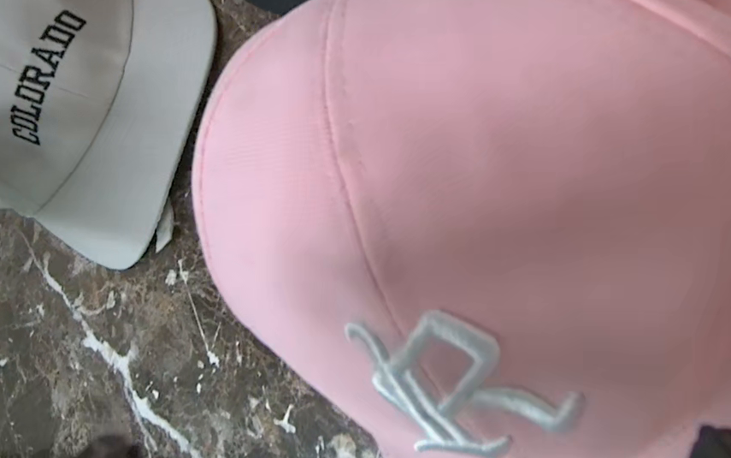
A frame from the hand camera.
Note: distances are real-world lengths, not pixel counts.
### need distance the spot at pixel (248,190) to the spot at pixel (20,431)
0.401 metres

### the spot at pixel (20,431) further than 0.26 metres from cam
yes

### how far the spot at pixel (50,83) from the spot at pixel (306,431)
0.235 metres

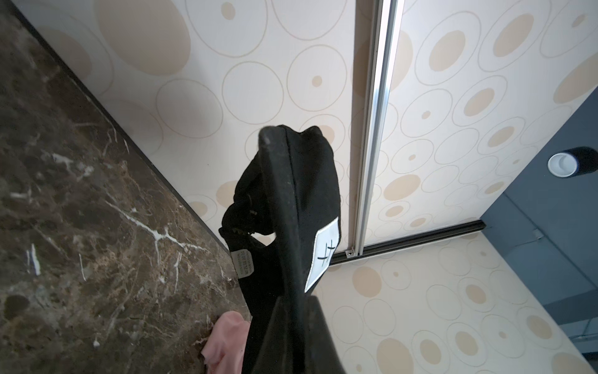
### need distance the spot at pixel (118,196) to the spot at pixel (425,277)
0.908 metres

### the spot at pixel (311,12) further than 0.2 metres from cam
yes

### how far the spot at pixel (377,239) from the spot at pixel (358,74)
0.628 metres

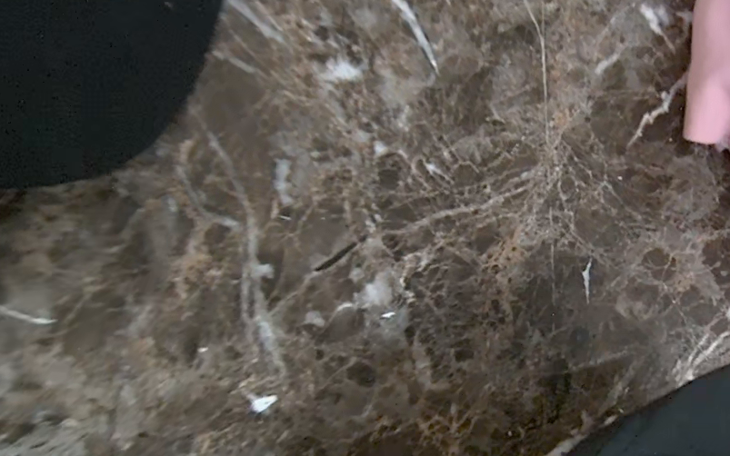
### need distance the spot at pixel (170,170) to the spot at pixel (668,254)
0.207 metres

### the spot at pixel (445,137) further than 0.6 metres from cam
no

### how far the spot at pixel (518,229) from the spot at pixel (272,100)
0.105 metres

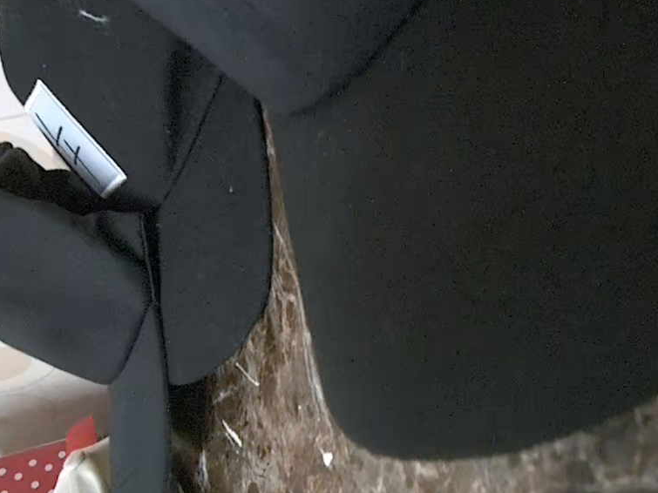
### need distance the spot at pixel (138,395) to the spot at pixel (195,142)
0.132 metres

### the spot at pixel (607,462) further than 0.05 metres from cam
yes

### how far the spot at pixel (427,483) from the spot at pixel (607,462)
0.062 metres

